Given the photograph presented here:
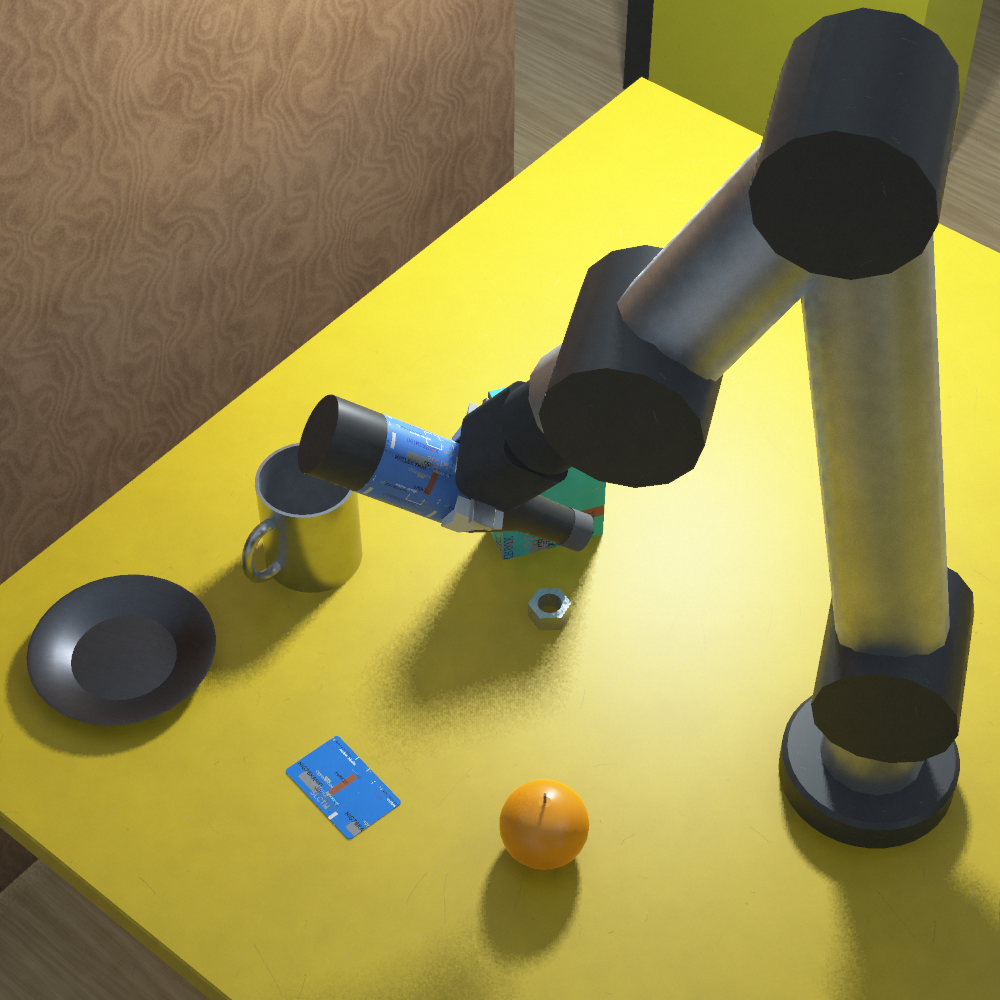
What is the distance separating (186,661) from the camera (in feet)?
5.626

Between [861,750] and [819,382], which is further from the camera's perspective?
[861,750]

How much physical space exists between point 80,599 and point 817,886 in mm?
666

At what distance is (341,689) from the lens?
1.707m

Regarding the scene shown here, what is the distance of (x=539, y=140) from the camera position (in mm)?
3312

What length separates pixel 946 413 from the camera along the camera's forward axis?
1.916 meters

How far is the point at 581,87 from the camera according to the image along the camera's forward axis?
11.164 feet

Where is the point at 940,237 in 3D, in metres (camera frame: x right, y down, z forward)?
(0.449, -0.268, 2.078)

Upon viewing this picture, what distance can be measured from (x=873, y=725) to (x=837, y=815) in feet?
0.384

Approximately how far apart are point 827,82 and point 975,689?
0.715m

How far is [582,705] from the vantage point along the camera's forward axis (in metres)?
1.697

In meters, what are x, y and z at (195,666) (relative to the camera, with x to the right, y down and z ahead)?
(-0.255, 0.139, 1.706)

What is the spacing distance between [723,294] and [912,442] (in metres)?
0.179

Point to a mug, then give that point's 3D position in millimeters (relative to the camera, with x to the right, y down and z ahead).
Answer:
(303, 539), at (-166, 33, 1721)

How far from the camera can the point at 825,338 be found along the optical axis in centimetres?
126.0

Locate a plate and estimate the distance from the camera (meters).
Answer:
(121, 649), 1.730 meters

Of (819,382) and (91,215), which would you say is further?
(91,215)

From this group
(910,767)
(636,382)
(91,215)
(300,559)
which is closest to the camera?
(636,382)

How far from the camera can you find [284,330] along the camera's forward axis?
7.514 ft
